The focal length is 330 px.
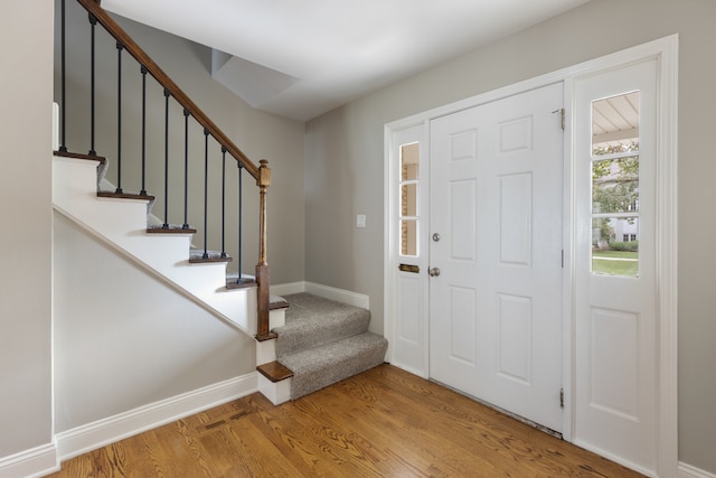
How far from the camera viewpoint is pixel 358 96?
10.3 ft

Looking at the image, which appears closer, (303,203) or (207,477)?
(207,477)

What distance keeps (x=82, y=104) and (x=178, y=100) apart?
135cm

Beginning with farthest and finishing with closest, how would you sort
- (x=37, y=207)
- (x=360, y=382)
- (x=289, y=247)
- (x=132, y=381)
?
(x=289, y=247) → (x=360, y=382) → (x=132, y=381) → (x=37, y=207)

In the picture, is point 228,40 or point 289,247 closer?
point 228,40

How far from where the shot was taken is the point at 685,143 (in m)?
1.54

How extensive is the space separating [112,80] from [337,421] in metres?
3.26

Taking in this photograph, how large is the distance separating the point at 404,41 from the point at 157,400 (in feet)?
9.17

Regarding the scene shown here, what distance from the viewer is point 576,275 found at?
1.89 m

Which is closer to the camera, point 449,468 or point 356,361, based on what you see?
point 449,468

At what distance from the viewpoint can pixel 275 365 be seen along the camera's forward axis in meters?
2.44

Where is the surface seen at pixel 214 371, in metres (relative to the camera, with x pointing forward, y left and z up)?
(2.27, 0.99, -0.91)

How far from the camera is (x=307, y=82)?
2.82 m

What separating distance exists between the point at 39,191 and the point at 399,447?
2.28m

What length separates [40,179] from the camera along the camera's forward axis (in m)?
1.61

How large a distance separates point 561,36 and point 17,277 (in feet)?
10.3

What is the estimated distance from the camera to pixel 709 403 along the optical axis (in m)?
1.49

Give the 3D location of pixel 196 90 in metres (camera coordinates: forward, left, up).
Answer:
(3.22, 1.58, 1.45)

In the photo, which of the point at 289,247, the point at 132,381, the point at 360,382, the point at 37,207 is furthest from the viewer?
the point at 289,247

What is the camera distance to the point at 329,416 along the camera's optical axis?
2.14m

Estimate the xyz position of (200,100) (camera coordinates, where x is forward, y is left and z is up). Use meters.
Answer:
(3.24, 1.54, 1.36)

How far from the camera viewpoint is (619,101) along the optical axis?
1756 mm

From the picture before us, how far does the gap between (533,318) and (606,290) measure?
0.44 metres
